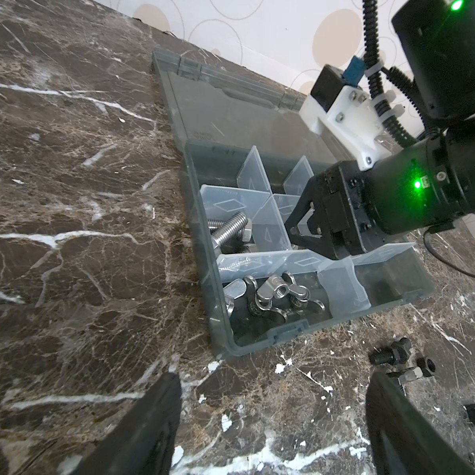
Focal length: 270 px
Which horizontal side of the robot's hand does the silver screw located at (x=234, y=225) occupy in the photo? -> Left.
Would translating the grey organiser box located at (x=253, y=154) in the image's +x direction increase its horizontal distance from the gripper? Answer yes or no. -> No.
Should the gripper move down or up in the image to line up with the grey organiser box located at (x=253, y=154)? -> Up.
